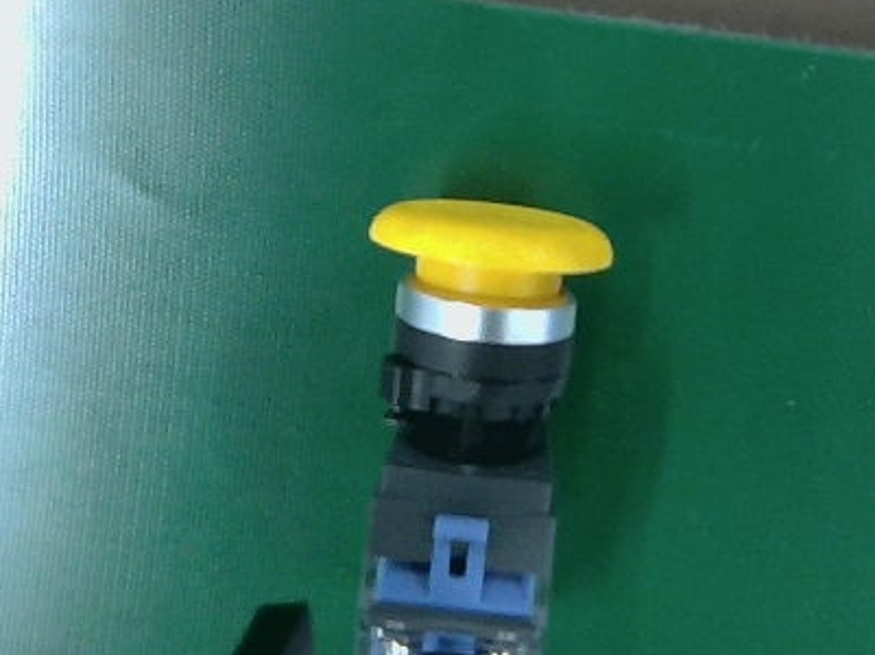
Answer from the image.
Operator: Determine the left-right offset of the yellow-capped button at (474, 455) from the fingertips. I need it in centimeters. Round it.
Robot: Left: 2 centimeters.
